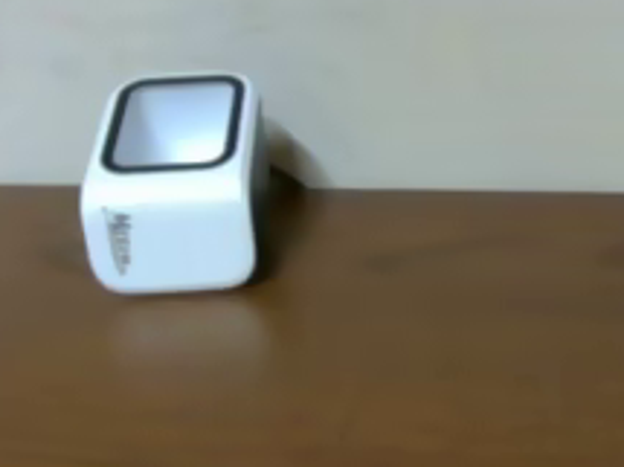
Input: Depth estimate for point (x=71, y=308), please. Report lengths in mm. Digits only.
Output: 537
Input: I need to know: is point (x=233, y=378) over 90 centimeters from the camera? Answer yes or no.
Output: No.
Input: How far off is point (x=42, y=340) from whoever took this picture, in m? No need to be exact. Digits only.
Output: 0.51
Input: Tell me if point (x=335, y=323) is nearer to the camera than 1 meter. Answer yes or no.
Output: Yes.
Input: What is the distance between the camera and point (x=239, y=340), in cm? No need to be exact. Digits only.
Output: 48
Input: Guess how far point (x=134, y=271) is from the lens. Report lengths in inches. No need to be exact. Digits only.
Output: 21
